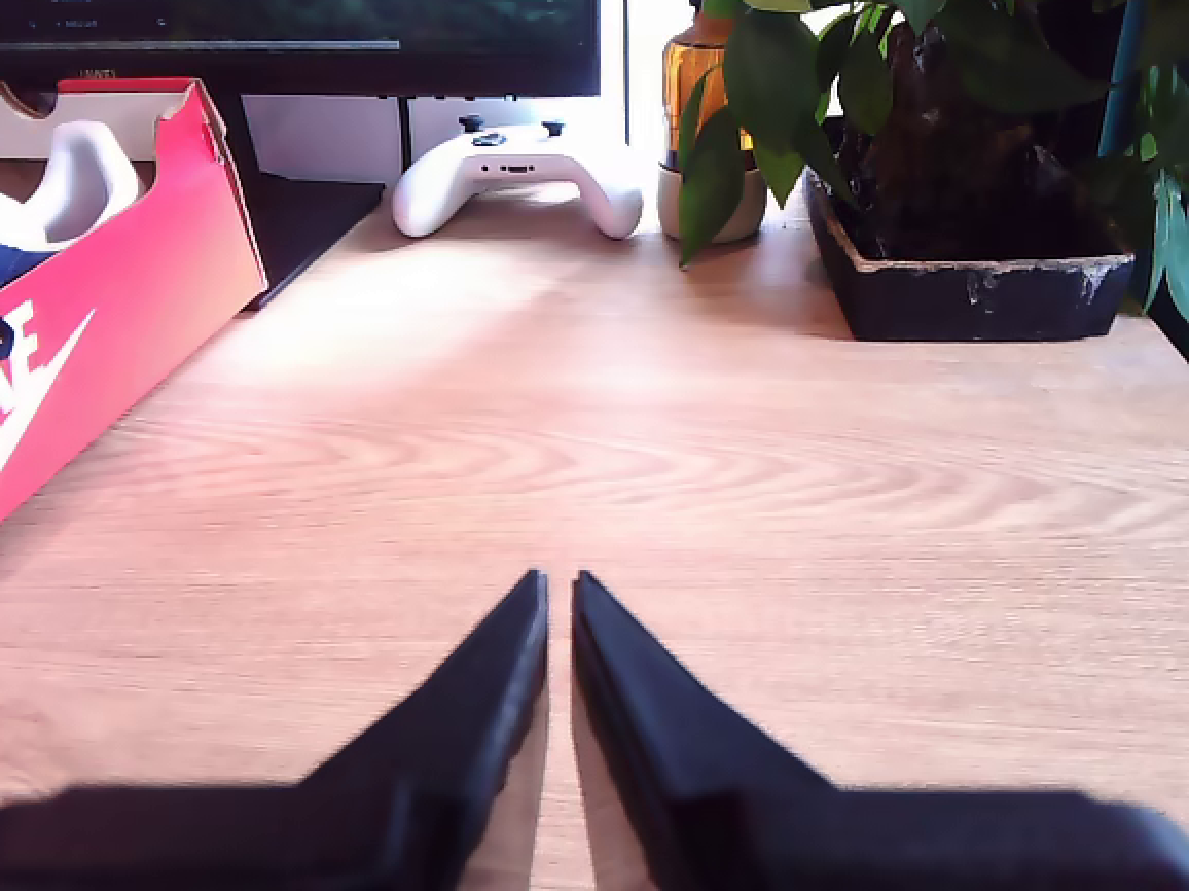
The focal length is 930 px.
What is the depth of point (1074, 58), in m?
0.463
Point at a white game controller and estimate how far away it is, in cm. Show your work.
Location: (478, 161)
Endpoints: (404, 176), (632, 178)
Span in pixels = sqrt((632 - 404)^2 + (178 - 176)^2) = 228 px
Physical span ≈ 14.4 cm
Distance from the camera = focal length * physical span / span in pixels = 930 * 14.4 / 228 = 58.7 cm
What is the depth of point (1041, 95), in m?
0.409
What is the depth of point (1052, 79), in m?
0.406
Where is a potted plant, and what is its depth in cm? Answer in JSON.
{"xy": [953, 227], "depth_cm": 49.7}
